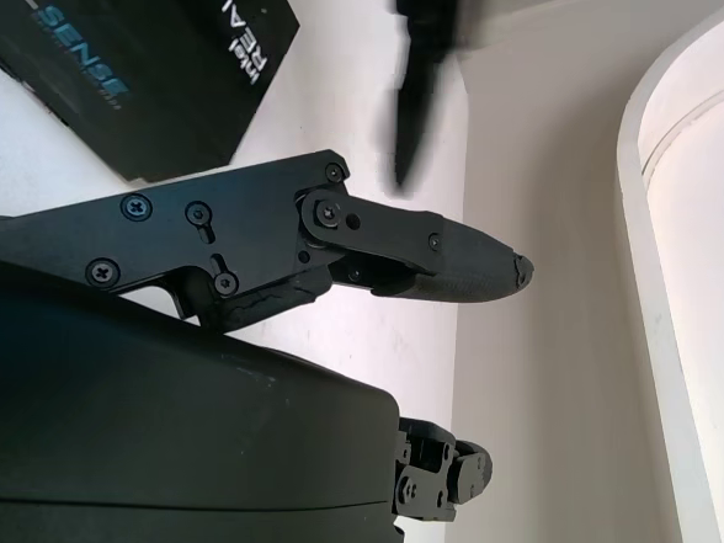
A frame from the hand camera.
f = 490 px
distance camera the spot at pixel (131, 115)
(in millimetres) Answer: 165 millimetres.
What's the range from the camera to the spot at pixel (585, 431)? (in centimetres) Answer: 68.0 centimetres.
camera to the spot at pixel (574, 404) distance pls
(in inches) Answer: 27.7 inches.
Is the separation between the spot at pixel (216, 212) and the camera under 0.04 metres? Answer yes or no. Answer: No.
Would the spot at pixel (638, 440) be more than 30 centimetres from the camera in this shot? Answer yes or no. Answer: Yes.
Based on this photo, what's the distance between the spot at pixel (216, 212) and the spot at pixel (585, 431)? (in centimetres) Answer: 73.1 centimetres.
